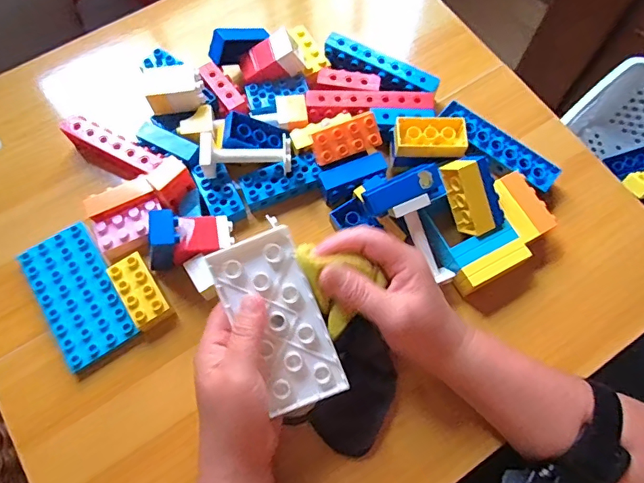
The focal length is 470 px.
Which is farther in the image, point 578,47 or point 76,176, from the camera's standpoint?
point 578,47

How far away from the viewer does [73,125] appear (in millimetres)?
467

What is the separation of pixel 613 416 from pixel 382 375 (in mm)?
172

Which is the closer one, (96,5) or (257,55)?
(257,55)

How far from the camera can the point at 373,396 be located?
39.1 centimetres

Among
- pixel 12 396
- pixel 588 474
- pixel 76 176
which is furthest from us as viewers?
pixel 76 176

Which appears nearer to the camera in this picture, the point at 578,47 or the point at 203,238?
the point at 203,238

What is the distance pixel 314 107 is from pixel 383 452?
0.334 m

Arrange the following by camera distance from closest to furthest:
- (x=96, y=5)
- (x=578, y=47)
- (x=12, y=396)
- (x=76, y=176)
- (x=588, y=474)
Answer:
(x=588, y=474), (x=12, y=396), (x=76, y=176), (x=578, y=47), (x=96, y=5)

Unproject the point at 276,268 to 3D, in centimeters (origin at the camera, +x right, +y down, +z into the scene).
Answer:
(-3.4, 2.0, 35.1)

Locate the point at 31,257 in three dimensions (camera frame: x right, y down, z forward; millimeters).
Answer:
(-270, 15, 440)

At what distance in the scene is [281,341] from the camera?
354mm

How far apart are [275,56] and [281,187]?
140 millimetres

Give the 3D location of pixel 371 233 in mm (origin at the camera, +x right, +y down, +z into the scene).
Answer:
(35, -6, 341)

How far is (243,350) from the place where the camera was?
0.322 meters

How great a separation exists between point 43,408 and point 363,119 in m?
0.378

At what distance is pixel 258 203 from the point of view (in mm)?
453

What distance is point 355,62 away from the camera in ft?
1.645

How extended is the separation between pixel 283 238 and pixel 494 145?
0.256 meters

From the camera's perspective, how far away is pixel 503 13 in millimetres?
1215

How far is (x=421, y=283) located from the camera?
341 mm

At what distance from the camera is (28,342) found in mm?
419

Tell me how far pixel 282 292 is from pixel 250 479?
12.8cm
